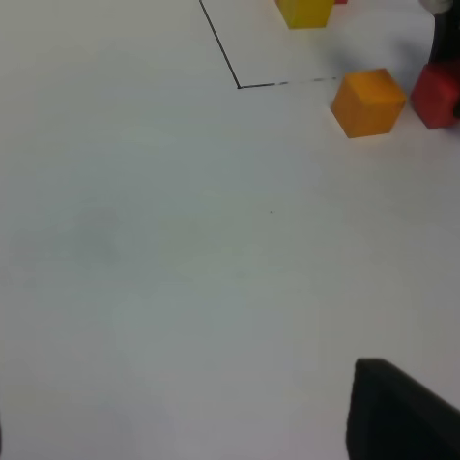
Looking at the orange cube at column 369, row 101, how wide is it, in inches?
2.5 inches.

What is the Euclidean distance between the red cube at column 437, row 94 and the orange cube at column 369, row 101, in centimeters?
6.4 centimeters.

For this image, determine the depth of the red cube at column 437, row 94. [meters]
0.497 meters.

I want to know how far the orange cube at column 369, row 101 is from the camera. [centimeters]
48.1 centimeters.

